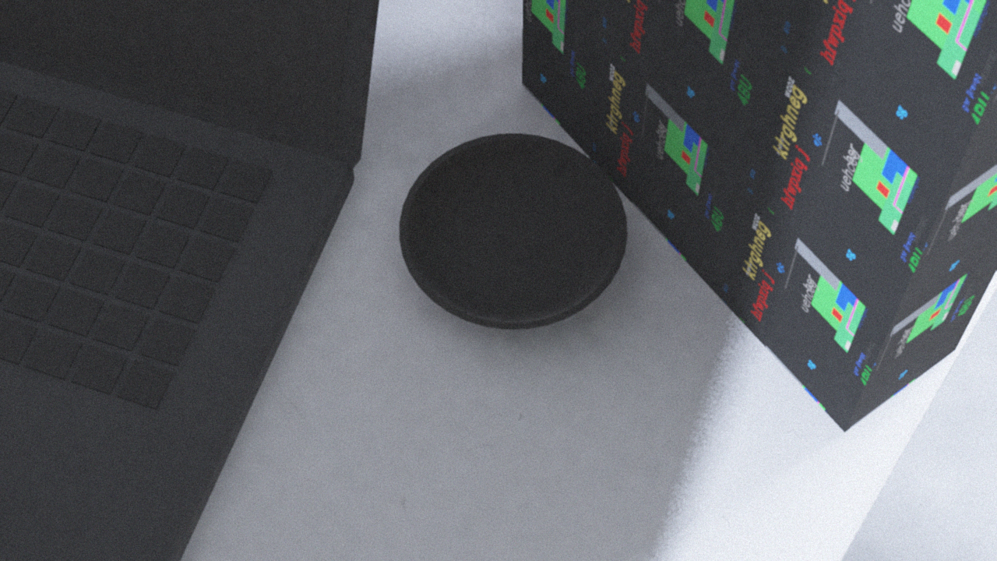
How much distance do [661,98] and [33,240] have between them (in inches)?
9.93

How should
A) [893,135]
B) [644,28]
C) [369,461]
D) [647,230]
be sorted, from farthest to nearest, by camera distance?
[647,230], [369,461], [644,28], [893,135]

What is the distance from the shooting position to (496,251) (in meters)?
0.664

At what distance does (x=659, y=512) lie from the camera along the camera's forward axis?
615 millimetres

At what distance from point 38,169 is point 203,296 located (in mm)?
92

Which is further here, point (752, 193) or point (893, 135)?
point (752, 193)

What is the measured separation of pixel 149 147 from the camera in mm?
678

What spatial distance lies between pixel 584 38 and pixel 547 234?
0.083 meters

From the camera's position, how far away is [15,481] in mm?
609

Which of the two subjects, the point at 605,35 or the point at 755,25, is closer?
the point at 755,25

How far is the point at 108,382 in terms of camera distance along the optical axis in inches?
24.70

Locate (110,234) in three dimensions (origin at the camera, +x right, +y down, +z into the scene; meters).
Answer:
(-0.152, -0.018, 0.659)

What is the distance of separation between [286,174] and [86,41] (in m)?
0.099

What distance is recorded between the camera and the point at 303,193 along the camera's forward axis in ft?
2.194

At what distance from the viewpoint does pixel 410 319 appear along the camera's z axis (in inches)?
25.76

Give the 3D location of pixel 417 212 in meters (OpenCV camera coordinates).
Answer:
(-0.032, -0.027, 0.659)

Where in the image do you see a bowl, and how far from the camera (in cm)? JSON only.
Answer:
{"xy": [512, 231], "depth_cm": 66.9}

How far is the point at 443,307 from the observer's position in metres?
0.633
